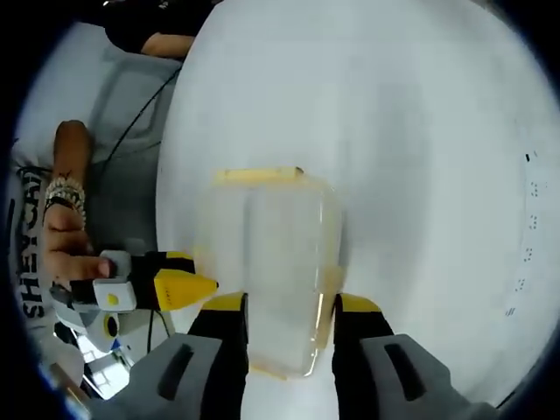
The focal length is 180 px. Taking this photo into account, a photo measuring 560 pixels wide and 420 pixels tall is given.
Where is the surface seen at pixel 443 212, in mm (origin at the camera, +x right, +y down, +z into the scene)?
(147, -1, 128)

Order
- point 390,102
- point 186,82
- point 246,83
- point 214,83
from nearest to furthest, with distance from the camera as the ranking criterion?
point 390,102 → point 246,83 → point 214,83 → point 186,82

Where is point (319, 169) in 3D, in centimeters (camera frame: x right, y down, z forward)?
(3.1, -4.2, 17.2)

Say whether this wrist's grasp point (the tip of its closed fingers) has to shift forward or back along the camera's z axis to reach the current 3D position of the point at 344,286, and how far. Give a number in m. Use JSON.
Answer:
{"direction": "forward", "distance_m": 0.039}

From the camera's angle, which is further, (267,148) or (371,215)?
(267,148)

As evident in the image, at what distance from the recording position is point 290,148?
0.182 m

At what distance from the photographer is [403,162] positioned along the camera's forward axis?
0.141 m

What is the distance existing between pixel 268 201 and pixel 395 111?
0.527 feet

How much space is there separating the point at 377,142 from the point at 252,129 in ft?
0.448

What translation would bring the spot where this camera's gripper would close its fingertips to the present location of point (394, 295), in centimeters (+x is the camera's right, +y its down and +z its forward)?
(9.5, 2.7, 2.1)

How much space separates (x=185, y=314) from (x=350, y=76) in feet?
1.452

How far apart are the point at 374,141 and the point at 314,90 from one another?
0.084 metres

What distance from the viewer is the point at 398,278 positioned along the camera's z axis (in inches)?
5.80

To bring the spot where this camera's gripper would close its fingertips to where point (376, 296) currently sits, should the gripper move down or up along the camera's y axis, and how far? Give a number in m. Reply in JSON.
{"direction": "down", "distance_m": 0.028}

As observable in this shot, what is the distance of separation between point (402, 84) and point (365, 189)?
0.127 m

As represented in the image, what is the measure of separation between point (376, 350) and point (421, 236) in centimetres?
12.9

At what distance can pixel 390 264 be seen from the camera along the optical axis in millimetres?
151

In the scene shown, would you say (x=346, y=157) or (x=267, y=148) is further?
(x=267, y=148)

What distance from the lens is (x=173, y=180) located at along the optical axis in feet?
0.841

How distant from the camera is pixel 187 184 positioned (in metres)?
0.242

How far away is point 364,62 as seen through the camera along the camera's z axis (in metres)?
0.142

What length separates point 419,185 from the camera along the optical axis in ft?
0.449

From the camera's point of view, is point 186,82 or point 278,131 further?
point 186,82

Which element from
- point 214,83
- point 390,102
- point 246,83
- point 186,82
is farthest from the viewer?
point 186,82

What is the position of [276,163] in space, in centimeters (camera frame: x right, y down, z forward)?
(-1.0, -5.1, 18.7)

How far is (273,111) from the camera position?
0.186m

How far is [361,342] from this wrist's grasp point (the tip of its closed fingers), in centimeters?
7.1
